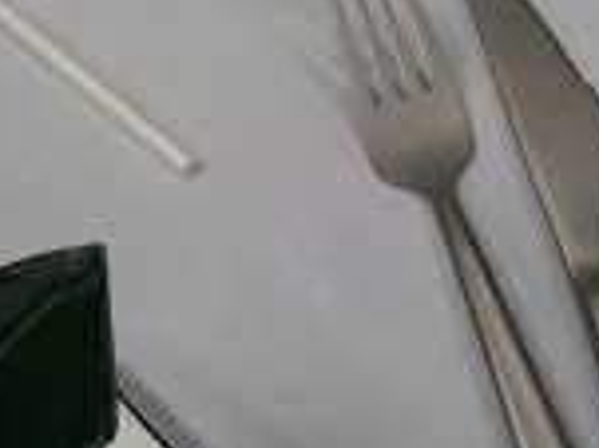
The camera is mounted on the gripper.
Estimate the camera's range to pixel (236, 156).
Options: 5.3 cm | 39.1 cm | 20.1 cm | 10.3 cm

20.1 cm

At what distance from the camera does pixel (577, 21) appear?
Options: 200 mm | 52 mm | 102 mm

200 mm

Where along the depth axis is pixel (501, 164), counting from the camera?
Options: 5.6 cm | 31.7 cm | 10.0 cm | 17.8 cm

17.8 cm

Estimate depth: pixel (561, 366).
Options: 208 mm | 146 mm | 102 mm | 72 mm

146 mm

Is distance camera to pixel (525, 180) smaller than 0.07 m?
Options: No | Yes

No

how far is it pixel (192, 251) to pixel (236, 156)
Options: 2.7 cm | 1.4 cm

2.7 cm

